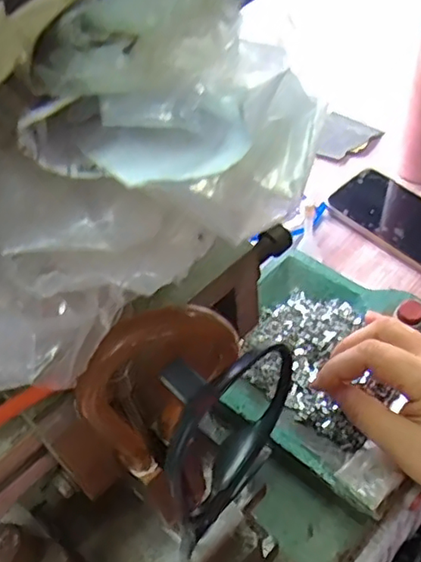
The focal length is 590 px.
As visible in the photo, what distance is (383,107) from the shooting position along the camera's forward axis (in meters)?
0.67

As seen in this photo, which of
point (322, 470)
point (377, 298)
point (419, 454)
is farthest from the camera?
point (377, 298)

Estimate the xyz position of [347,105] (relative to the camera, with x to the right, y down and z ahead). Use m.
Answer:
(0.168, -0.213, 0.735)

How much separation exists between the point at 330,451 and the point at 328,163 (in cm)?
38.5

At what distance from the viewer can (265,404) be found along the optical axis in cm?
41.6

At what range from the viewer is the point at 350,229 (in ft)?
1.98

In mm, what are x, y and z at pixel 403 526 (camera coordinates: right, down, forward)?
(141, 180, 411)

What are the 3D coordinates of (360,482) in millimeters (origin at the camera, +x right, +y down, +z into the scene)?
(95, 128, 359)

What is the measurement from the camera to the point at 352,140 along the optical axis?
69.3 centimetres

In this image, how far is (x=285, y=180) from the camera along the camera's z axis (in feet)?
0.37

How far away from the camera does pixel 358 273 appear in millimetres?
584

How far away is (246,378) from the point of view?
0.44 metres

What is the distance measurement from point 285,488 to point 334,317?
13.7 centimetres

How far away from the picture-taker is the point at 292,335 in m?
0.45

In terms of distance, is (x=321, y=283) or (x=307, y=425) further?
(x=321, y=283)

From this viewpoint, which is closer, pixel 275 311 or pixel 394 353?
pixel 394 353

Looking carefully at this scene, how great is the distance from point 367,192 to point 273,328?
24.4cm

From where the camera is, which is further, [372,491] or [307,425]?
[307,425]

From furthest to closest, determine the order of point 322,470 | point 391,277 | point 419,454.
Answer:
point 391,277, point 322,470, point 419,454

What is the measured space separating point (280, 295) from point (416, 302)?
10.9cm

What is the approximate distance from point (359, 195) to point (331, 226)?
0.149 ft

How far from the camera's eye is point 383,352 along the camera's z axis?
0.34 meters
